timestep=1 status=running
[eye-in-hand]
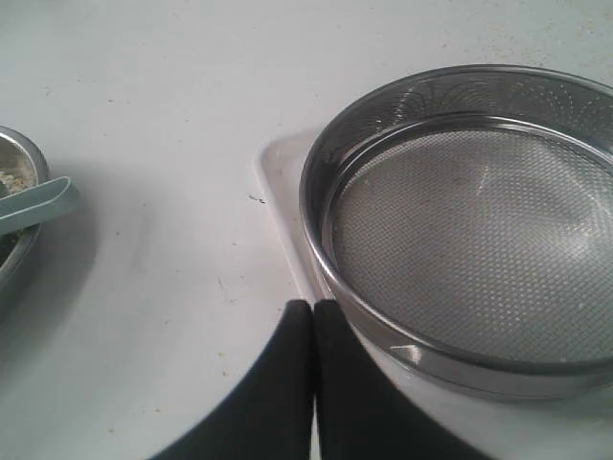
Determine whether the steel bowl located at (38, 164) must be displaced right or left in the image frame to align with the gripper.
right

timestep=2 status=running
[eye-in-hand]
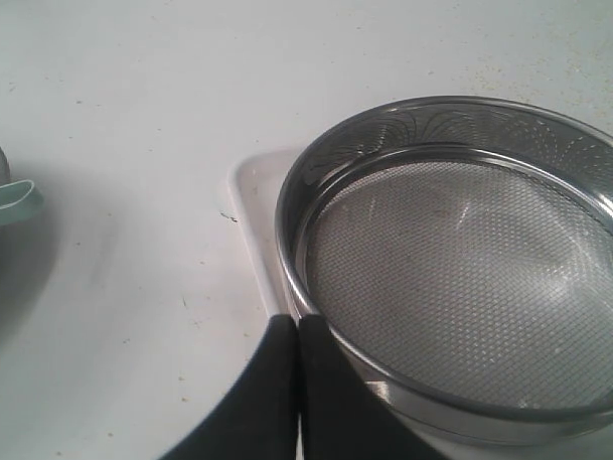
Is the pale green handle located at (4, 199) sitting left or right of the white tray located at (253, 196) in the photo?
left

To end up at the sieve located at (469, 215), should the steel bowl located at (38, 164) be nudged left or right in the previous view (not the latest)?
right

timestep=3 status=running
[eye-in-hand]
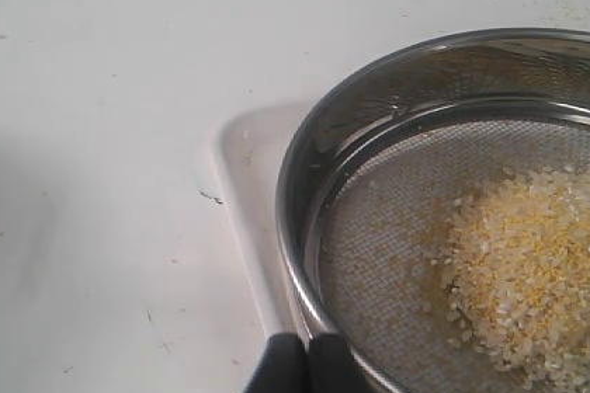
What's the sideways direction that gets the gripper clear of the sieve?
left

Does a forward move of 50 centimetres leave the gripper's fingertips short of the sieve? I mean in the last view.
no

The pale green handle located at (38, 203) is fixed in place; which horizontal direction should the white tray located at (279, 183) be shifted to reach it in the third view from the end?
left

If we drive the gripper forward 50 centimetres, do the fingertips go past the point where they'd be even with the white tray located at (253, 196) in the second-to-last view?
yes

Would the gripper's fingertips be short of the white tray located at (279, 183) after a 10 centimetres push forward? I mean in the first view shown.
yes

